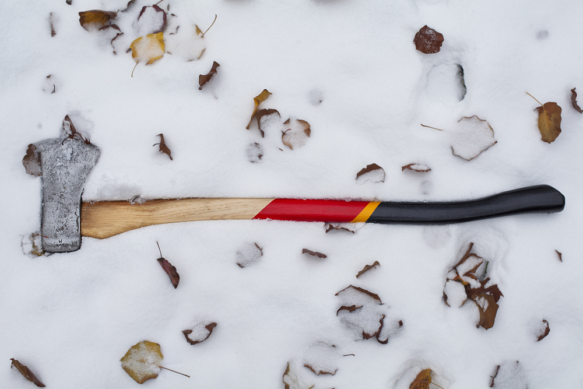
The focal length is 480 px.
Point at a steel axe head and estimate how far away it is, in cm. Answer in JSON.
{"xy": [62, 188], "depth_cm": 72.7}
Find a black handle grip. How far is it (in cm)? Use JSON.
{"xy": [471, 207], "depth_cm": 72.8}
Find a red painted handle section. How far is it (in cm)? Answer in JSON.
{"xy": [311, 210], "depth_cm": 72.2}
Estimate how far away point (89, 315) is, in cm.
72.3
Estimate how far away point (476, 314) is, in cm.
73.1
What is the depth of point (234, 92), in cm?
74.1
